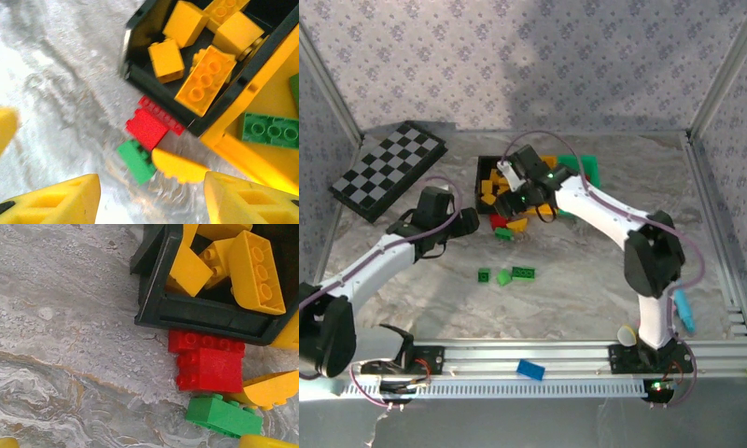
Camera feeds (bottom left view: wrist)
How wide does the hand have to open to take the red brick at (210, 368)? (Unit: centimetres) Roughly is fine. about 3cm
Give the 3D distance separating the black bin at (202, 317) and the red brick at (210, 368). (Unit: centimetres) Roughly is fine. about 4cm
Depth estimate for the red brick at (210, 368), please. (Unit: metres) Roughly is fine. about 0.20m
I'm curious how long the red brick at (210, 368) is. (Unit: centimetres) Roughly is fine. about 5cm
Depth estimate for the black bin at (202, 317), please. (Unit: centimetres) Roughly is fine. about 20cm
